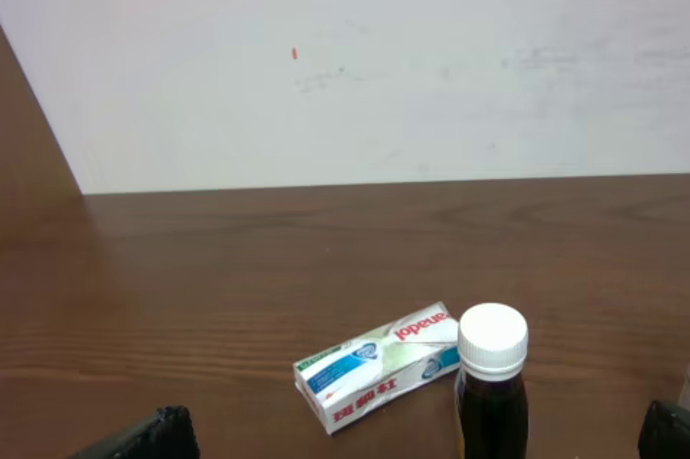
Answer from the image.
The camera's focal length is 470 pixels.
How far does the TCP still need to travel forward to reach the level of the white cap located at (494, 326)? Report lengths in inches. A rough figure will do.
About 4in.

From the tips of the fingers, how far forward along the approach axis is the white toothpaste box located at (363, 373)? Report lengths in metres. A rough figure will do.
That'd be 0.16m.

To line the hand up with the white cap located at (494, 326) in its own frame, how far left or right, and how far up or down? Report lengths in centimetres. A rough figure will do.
Go 4cm to the right and 4cm down.

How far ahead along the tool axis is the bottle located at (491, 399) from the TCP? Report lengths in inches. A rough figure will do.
Approx. 3in.

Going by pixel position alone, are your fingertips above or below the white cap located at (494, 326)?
In the image, the fingertips are below the white cap located at (494, 326).

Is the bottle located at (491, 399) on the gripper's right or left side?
Should be right.

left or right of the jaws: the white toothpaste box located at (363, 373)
Left, judging by the image.

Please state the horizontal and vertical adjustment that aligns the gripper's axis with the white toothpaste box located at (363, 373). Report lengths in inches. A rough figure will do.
Move 1in to the left and 5in down.

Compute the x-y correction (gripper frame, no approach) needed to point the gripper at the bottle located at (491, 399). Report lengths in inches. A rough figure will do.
It's 1in to the right and 3in down in the gripper's frame.

